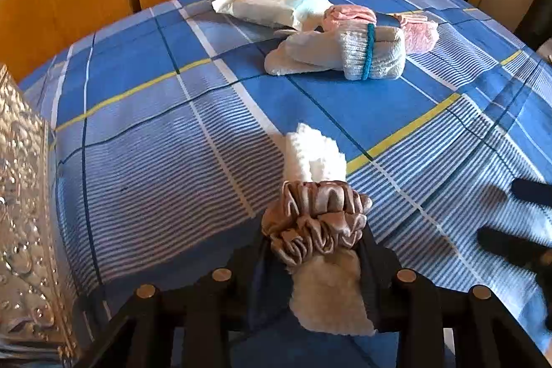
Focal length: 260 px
> the beige satin scrunchie at x=314, y=227 how wide
About 2.9 centimetres.
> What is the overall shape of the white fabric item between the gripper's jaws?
It is a long, narrow roll pinched in at the middle.
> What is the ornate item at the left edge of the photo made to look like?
Embossed silvery metal
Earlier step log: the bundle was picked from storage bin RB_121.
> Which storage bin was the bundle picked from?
RB_121
> What distance is there between the beige satin scrunchie at x=314, y=227 and the blue checked bedspread at x=168, y=181?
About 9.7 centimetres.
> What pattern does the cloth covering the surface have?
Checked, with stripes
